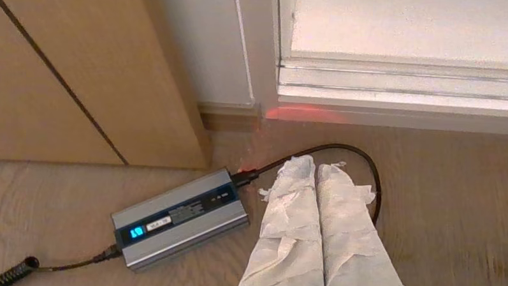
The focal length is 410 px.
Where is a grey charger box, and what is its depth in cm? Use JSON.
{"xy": [173, 221], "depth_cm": 73.8}
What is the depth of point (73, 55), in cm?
54.1
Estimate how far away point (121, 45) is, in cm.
51.9
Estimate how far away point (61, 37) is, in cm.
51.3
